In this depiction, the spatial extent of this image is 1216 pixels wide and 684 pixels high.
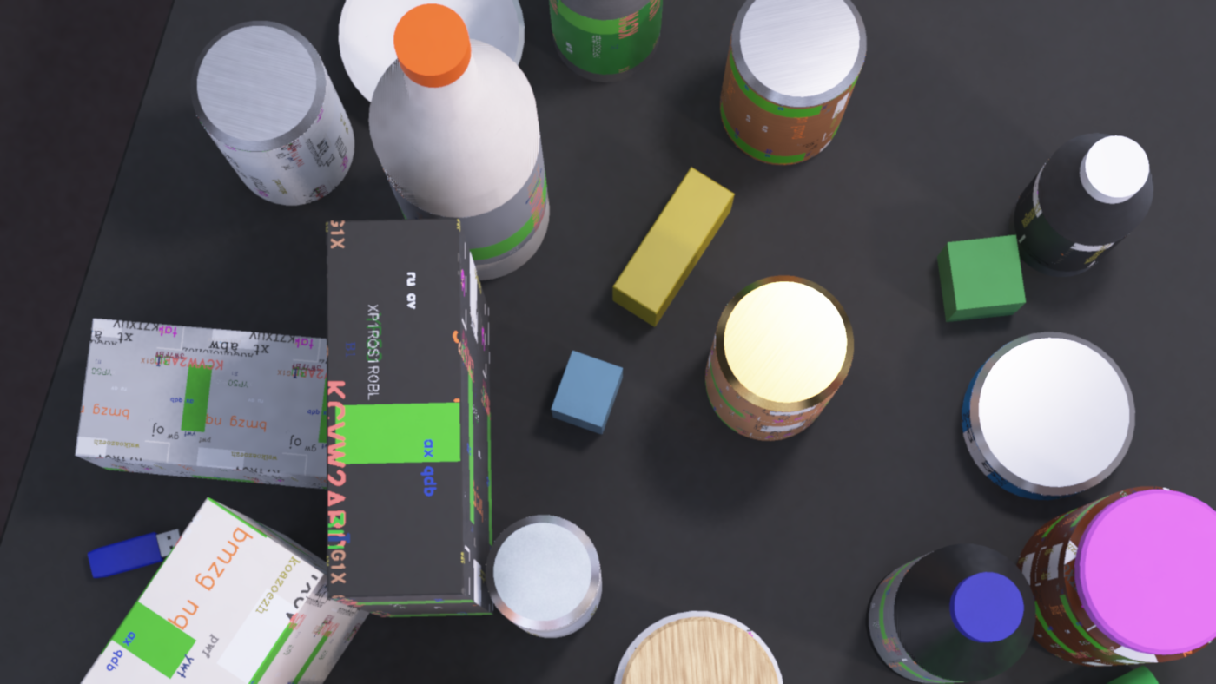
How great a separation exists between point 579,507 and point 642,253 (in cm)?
13.8

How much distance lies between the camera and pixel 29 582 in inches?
43.46

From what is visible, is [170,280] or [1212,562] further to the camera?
[170,280]

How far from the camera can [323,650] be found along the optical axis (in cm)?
102.6

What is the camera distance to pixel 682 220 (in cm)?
109.4

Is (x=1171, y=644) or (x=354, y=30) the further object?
(x=354, y=30)

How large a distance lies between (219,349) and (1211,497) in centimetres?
52.0

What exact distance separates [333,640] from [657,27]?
0.360 m

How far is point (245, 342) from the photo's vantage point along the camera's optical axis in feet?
3.459

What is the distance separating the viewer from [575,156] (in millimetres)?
1141

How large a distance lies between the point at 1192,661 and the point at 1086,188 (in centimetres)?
26.4

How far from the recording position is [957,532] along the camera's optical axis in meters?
1.107

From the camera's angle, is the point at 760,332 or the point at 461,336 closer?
the point at 461,336

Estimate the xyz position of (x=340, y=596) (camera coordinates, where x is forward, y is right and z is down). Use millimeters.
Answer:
(887, -113, 107)

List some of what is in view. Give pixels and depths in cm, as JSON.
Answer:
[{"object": "block", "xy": [981, 278], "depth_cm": 109.3}]

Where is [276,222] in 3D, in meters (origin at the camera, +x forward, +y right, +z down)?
(1.136, -0.178, -0.064)

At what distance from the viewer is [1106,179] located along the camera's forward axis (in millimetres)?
1003

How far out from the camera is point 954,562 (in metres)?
0.958
